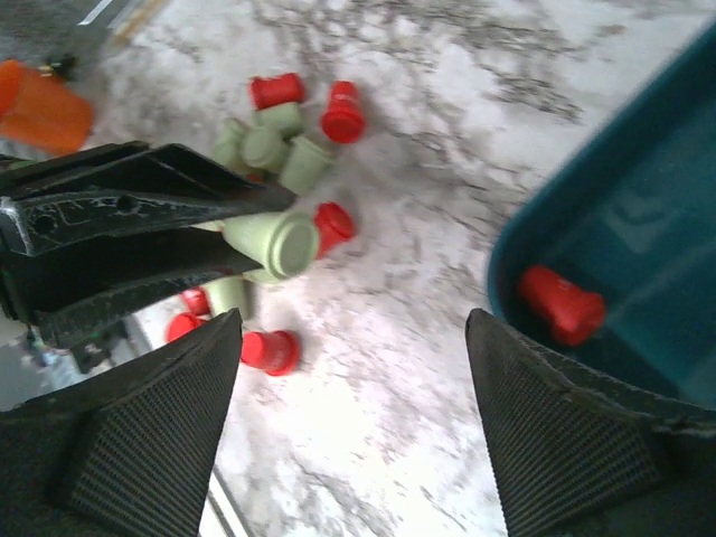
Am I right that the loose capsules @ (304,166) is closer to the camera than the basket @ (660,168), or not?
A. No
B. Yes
A
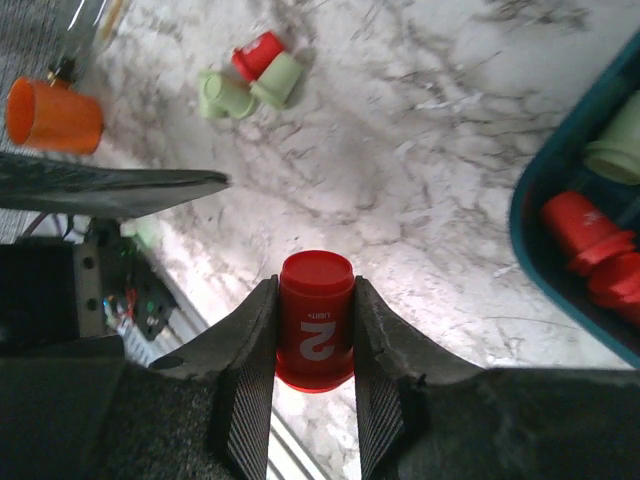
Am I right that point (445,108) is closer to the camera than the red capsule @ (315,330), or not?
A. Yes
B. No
B
